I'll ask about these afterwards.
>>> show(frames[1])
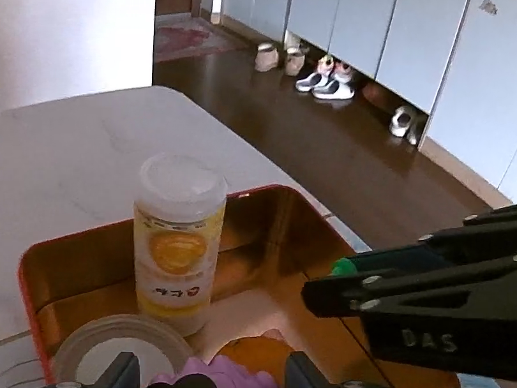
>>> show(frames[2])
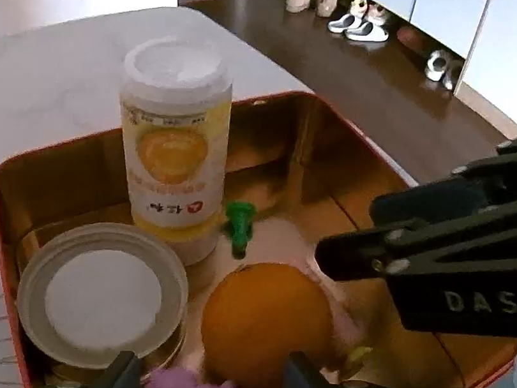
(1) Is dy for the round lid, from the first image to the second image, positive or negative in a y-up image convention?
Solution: Positive.
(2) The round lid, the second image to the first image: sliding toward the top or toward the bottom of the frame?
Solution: Toward the bottom.
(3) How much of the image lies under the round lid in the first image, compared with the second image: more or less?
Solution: Less.
